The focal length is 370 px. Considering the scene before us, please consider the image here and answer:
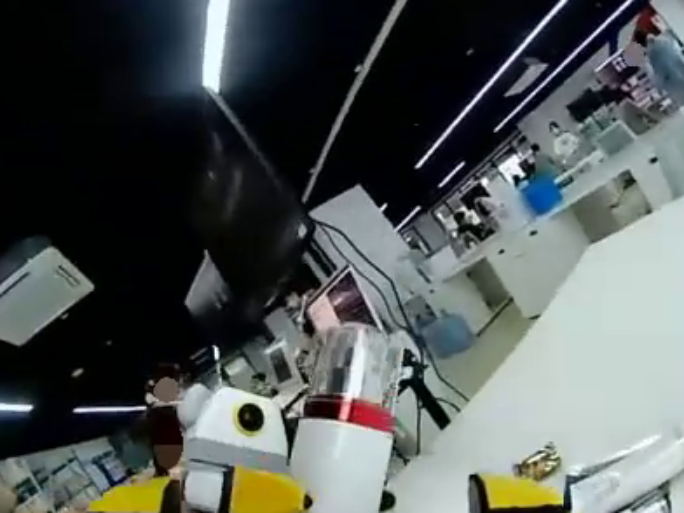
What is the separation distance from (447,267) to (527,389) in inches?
130.57

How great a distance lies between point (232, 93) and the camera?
2482 mm

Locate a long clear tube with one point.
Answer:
[648,456]

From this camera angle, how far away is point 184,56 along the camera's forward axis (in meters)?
1.818

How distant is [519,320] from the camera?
3.154 m

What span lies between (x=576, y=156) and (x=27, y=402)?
821.7cm

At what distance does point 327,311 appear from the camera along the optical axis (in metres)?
0.874

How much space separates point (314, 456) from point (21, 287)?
2810 mm

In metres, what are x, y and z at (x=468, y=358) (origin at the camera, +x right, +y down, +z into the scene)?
(1.199, 0.922, 3.211)

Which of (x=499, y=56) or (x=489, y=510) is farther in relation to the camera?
(x=499, y=56)

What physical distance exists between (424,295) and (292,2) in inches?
121.33

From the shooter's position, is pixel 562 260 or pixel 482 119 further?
pixel 482 119

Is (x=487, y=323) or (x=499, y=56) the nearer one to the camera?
(x=487, y=323)

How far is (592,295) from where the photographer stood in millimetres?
676

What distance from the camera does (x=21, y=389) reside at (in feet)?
10.252

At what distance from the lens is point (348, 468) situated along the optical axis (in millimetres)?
136

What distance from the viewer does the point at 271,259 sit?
72.0 centimetres

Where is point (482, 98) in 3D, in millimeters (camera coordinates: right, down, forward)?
(2055, -2395, 4810)
